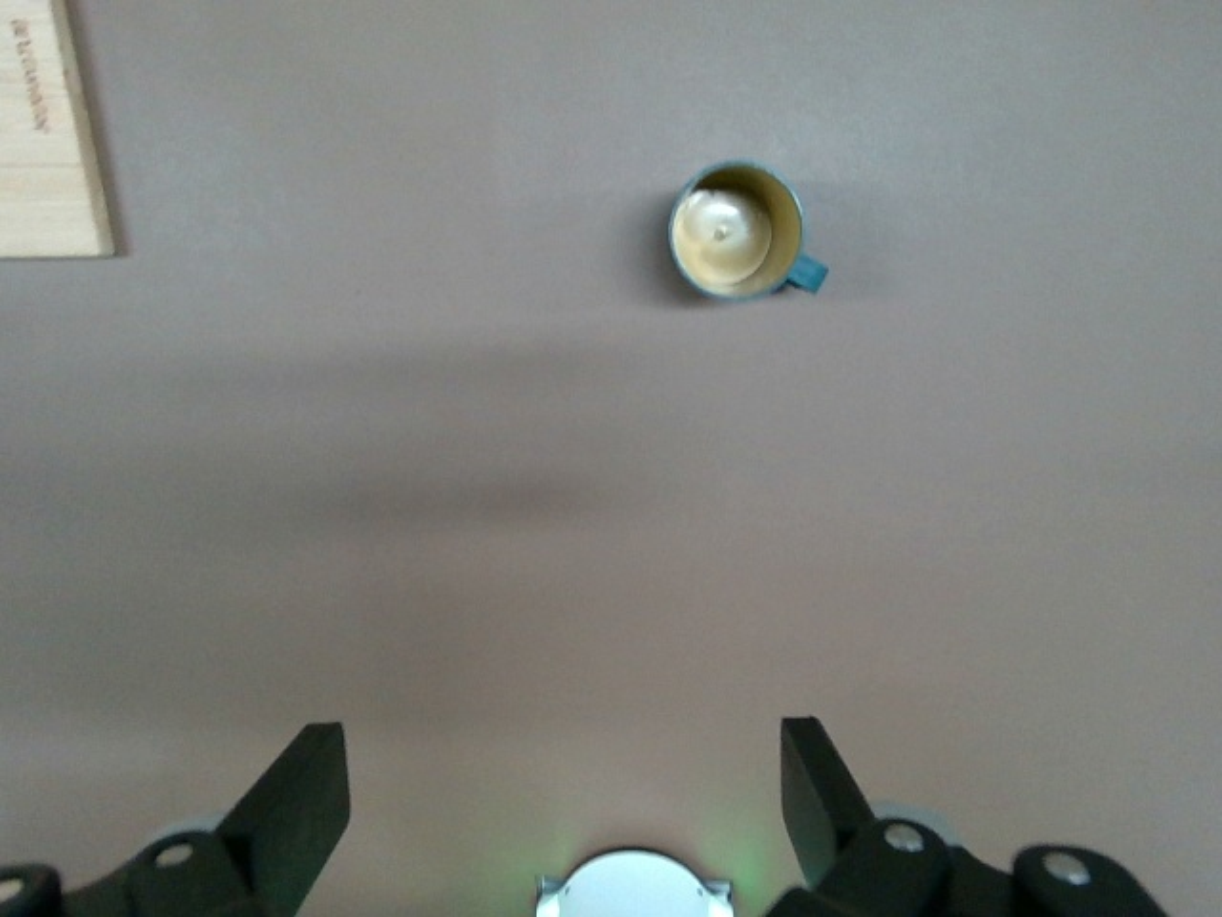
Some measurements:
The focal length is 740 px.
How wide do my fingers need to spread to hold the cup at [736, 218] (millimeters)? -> About 92 mm
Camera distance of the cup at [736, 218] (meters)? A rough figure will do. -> About 0.53 m
